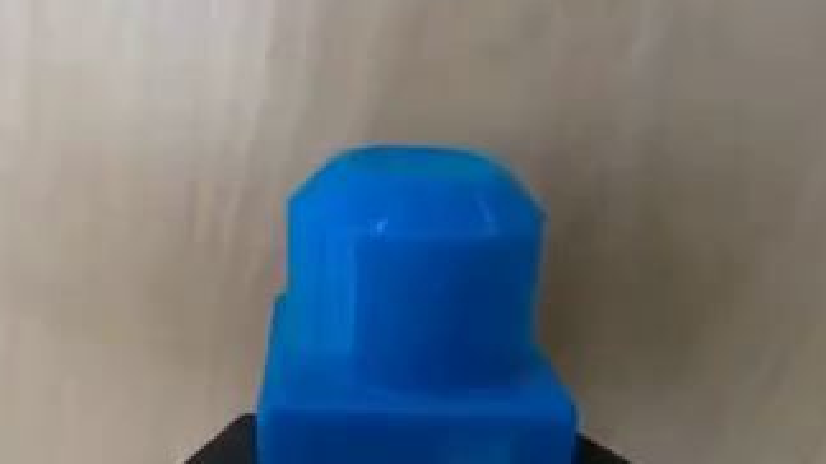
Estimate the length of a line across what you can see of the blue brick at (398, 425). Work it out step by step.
Real span ≈ 3.1 cm
Endpoints: (256, 425), (574, 425)
Apparent span = 574 - 256 = 318 px
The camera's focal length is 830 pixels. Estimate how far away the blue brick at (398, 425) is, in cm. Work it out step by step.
Distance = focal length * real span / apparent span = 830 * 3.1 / 318 = 8.1 cm
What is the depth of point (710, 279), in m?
0.112
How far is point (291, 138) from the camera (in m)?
0.109
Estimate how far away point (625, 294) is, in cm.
11.3
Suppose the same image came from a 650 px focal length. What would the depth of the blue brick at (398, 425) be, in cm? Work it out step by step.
Distance = focal length * real span / apparent span = 650 * 3.1 / 318 = 6.3 cm
